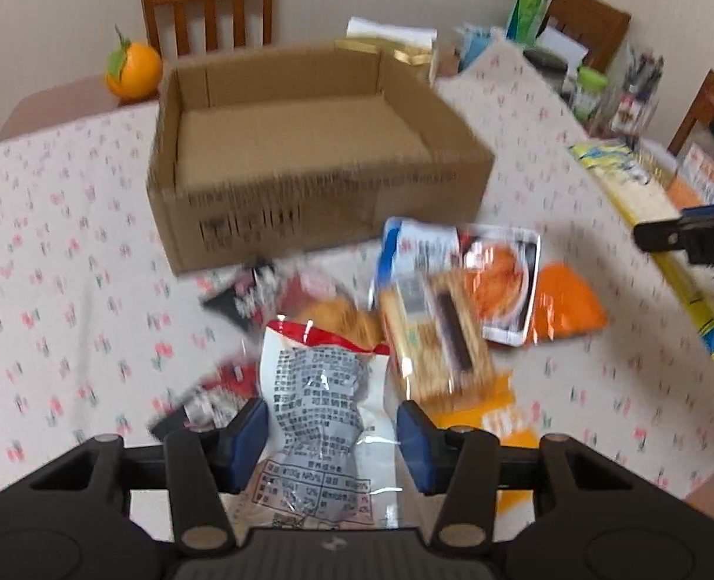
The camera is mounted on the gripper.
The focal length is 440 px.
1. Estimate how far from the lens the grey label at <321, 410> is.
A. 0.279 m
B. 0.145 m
B. 0.145 m
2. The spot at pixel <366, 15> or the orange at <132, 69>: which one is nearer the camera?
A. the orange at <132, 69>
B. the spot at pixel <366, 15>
A. the orange at <132, 69>
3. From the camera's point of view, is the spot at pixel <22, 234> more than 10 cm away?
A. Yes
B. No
A. Yes
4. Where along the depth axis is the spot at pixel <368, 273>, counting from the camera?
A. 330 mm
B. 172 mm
A. 330 mm
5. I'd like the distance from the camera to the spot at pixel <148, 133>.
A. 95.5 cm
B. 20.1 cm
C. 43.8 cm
C. 43.8 cm
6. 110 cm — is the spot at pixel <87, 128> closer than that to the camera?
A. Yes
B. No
A. Yes
